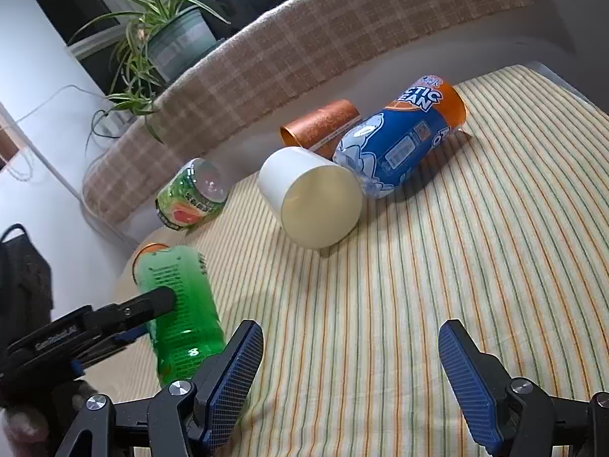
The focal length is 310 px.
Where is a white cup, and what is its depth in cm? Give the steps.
Location: (313, 197)
Opposite edges: (276, 218), (345, 168)
Apparent span = sqrt((345 - 276)**2 + (218 - 168)**2) = 85 px
Physical span ~ 6.7 cm
Depth = focal length * physical span / apparent span = 310 * 6.7 / 85 = 24.4 cm
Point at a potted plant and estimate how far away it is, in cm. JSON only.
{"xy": [166, 36], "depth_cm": 40.5}
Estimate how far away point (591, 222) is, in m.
0.167
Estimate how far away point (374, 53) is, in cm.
37.0
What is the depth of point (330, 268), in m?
0.259
